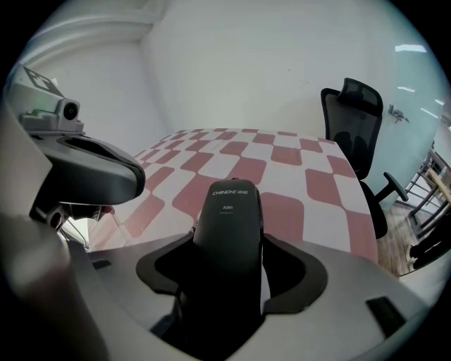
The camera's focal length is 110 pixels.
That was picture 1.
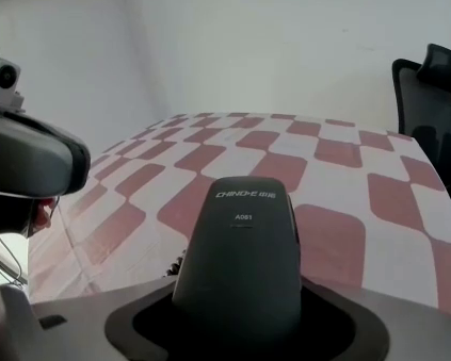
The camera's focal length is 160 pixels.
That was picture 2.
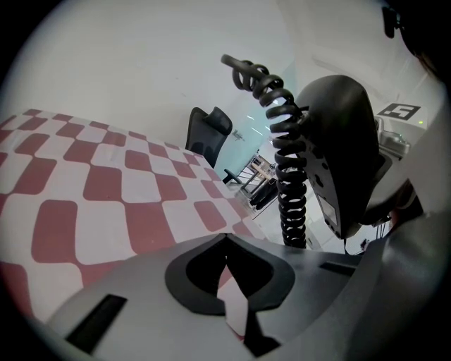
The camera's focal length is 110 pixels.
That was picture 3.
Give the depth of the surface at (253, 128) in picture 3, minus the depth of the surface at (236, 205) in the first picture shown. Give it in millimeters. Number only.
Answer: 1361
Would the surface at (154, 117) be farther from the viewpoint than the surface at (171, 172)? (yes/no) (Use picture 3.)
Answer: Yes
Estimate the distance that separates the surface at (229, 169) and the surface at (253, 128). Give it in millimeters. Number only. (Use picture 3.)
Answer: 774
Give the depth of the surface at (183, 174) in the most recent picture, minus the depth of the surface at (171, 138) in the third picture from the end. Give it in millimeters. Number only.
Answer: -194
